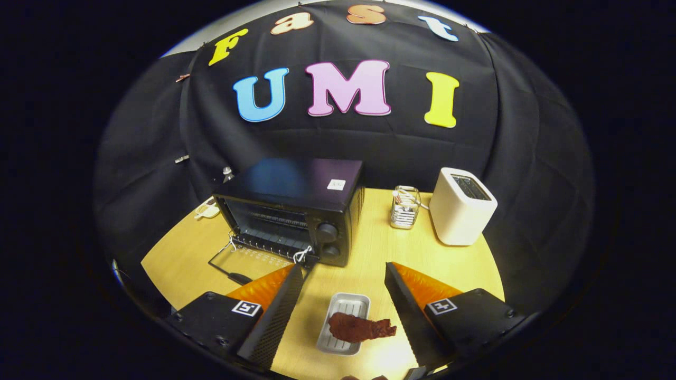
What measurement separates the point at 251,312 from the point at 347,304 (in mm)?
264

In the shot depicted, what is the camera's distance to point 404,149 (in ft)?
2.26

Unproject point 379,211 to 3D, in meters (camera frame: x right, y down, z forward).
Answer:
(0.116, 0.054, 0.537)

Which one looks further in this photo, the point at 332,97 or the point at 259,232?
the point at 332,97

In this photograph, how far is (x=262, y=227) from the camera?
0.44 metres

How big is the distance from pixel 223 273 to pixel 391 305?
15.99 inches

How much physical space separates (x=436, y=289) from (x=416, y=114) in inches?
29.00

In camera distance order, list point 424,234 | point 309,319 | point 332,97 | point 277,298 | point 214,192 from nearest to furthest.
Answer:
point 277,298 < point 309,319 < point 214,192 < point 424,234 < point 332,97

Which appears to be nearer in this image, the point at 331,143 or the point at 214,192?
the point at 214,192

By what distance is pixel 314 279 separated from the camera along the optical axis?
0.33m

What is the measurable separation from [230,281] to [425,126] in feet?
2.98

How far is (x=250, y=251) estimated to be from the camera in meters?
0.40

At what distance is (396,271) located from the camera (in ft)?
0.40

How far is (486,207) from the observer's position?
274mm

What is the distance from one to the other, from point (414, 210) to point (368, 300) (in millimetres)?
290

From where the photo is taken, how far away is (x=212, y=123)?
2.196 feet

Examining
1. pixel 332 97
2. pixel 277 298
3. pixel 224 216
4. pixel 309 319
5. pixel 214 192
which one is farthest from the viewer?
pixel 332 97

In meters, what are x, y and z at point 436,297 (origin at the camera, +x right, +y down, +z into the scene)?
(0.057, 0.070, 0.076)

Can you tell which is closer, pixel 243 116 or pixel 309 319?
pixel 309 319

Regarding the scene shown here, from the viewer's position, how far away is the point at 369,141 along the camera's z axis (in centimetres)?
69.7

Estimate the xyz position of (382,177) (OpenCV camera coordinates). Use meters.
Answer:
(0.181, -0.103, 0.777)

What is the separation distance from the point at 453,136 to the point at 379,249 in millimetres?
652

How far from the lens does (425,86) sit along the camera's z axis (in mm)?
519
